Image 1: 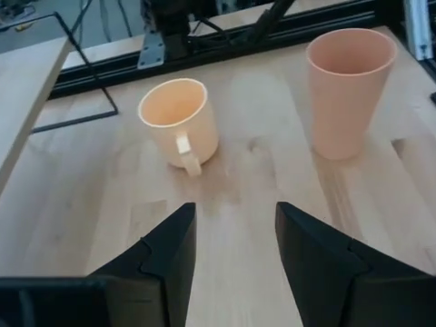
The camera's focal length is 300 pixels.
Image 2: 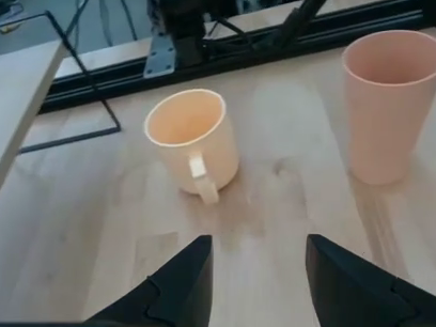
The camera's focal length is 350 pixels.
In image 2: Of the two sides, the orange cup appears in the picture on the right.
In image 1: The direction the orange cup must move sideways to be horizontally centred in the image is left.
